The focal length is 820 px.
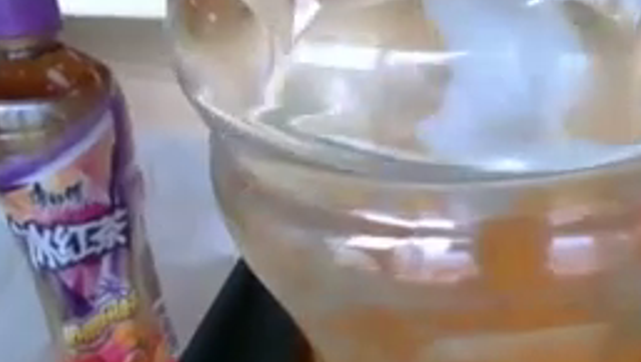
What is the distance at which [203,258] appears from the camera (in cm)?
48.8

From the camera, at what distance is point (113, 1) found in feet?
1.845

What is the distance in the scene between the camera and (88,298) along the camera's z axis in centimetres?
38.0

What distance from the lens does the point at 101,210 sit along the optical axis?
364mm

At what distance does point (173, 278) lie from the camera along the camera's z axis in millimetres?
483

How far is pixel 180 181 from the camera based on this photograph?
483 millimetres

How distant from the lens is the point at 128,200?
1.234 feet

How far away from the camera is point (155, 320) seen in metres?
0.402

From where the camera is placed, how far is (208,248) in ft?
1.601
